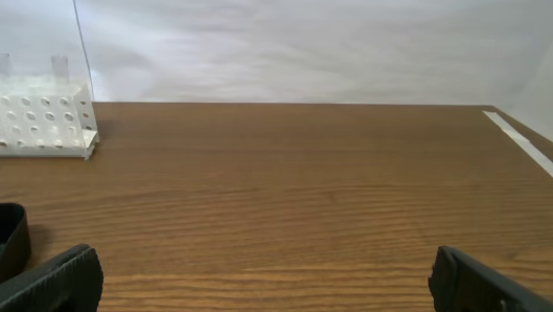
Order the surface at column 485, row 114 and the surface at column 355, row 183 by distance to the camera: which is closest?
That would be the surface at column 355, row 183.
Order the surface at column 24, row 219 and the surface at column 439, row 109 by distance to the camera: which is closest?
That would be the surface at column 24, row 219.
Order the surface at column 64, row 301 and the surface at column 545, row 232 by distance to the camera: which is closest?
That would be the surface at column 64, row 301.
